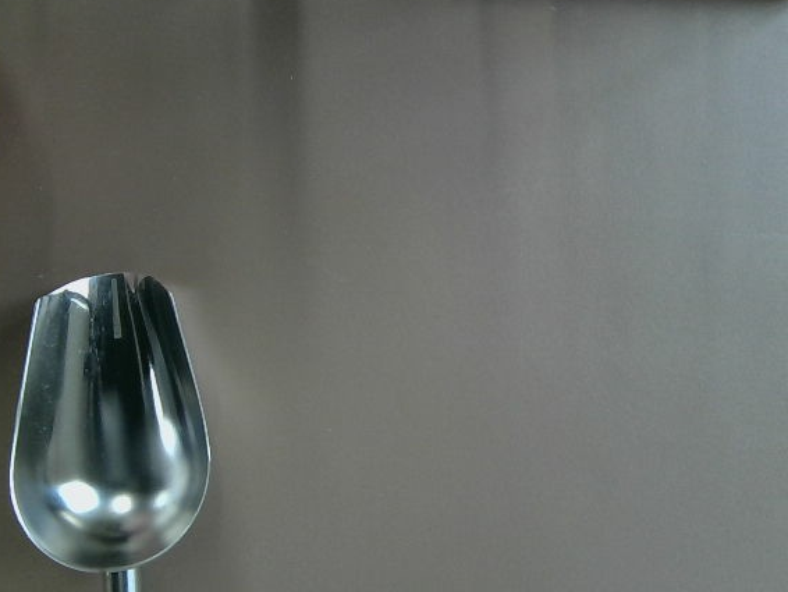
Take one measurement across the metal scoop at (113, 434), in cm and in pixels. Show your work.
Physical span ≈ 15.2 cm
Endpoints: (94, 570), (136, 276)
Apparent span = √((136 - 94)² + (570 - 276)²) = 297 px
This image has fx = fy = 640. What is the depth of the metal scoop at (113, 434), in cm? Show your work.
Depth = focal length · physical span / apparent span = 640 · 15.2 / 297 = 32.8 cm
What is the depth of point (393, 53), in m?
0.36
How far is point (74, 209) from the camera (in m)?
0.36
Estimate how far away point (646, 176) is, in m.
0.37
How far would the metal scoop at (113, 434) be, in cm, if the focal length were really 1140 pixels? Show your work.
Depth = focal length · physical span / apparent span = 1140 · 15.2 / 297 = 58.3 cm
